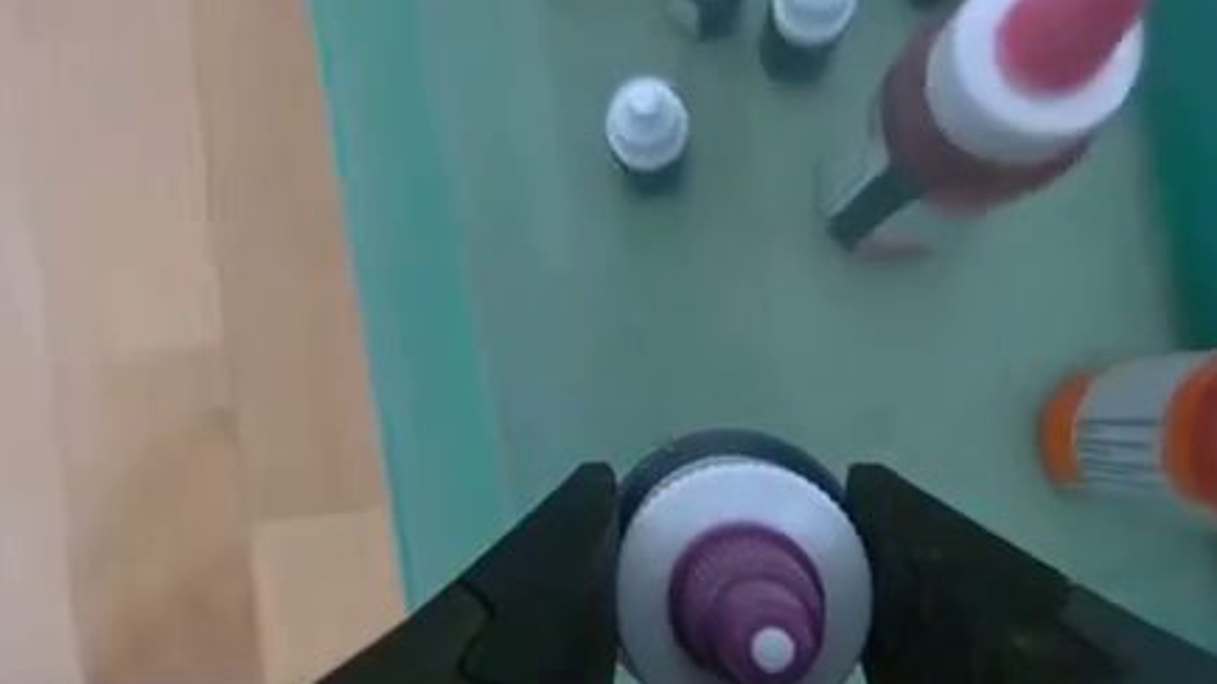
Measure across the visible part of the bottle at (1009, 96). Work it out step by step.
Physical span ≈ 3.2 cm
Edges: (922, 28), (1081, 152)
Span in pixels = √((1081 − 922)² + (152 − 28)²) = 202 px
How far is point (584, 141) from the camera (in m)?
0.23
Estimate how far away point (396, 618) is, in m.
0.23
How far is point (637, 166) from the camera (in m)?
0.20
